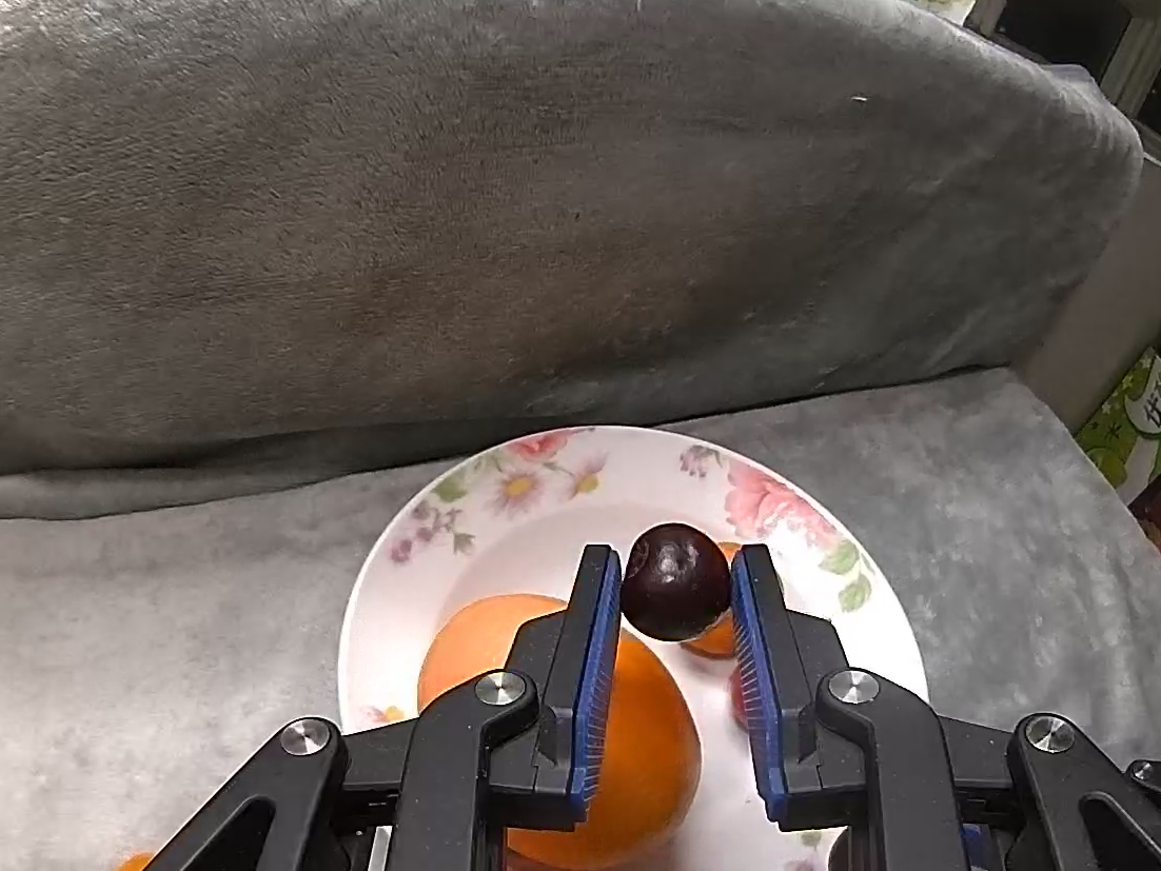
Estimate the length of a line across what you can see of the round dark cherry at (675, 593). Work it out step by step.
True span ≈ 2.3 cm
Edge pixels: (671, 641), (682, 525)
Span in pixels = sqrt((682 - 671)^2 + (641 - 525)^2) = 117 px
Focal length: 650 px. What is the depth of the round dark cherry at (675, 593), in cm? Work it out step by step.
Depth = focal length * true span / span in pixels = 650 * 2.3 / 117 = 12.8 cm
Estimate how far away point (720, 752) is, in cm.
18.3
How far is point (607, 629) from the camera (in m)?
0.095
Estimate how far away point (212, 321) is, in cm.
14.5
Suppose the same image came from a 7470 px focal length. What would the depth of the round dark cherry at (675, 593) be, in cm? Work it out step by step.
Depth = focal length * true span / span in pixels = 7470 * 2.3 / 117 = 146.8 cm
